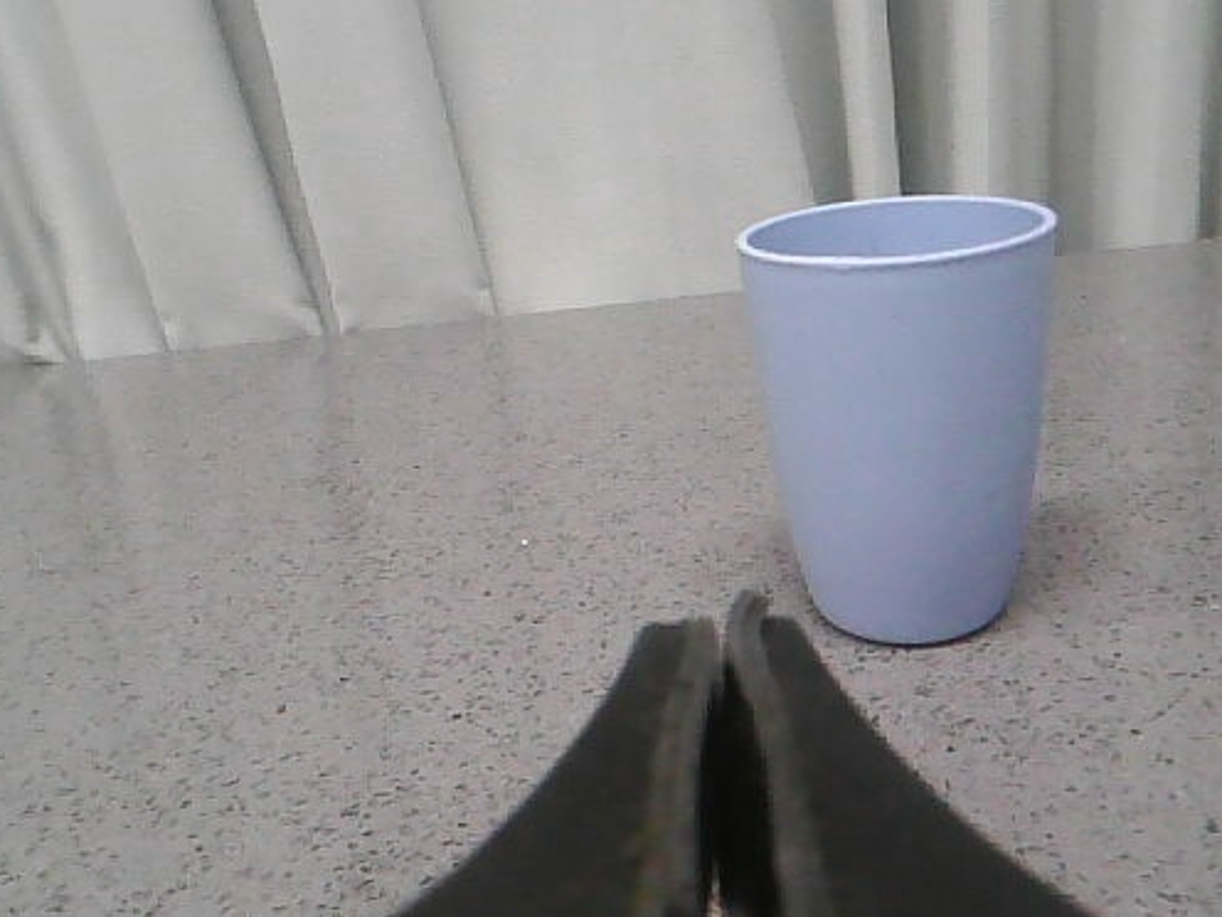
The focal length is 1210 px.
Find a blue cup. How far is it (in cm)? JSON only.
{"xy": [900, 410], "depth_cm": 27.8}
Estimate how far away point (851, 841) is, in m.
0.077
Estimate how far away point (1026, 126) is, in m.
0.704
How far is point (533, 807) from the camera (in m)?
0.083
